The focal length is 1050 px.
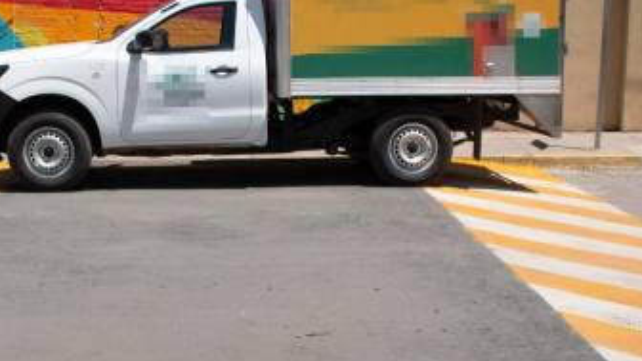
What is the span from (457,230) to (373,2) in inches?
105

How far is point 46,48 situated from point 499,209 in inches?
183

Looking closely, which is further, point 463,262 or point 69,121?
point 69,121

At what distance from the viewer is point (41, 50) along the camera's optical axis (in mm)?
10149

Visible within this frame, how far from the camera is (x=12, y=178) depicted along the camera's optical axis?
1108cm

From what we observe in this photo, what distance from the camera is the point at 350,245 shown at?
810 centimetres

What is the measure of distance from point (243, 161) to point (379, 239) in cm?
441

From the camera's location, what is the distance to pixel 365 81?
1038 cm

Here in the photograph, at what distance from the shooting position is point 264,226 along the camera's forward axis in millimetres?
8767

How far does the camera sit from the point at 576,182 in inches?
468

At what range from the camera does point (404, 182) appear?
1066cm

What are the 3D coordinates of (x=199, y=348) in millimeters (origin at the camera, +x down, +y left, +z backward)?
(902, 655, -5652)

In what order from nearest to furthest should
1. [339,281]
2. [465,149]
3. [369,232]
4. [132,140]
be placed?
[339,281] → [369,232] → [132,140] → [465,149]

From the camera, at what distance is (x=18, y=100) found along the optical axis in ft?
32.5

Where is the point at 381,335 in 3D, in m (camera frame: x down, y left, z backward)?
(0.86, -0.32, -5.96)

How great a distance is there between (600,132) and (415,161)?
16.5 ft

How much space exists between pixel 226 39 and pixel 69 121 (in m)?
1.73

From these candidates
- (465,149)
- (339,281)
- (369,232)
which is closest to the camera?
(339,281)

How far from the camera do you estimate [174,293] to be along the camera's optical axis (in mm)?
6708

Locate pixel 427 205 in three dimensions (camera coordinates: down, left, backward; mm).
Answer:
(221, -955, -9793)

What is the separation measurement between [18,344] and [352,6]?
566 cm

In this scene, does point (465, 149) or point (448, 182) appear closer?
point (448, 182)

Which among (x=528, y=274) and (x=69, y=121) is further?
(x=69, y=121)
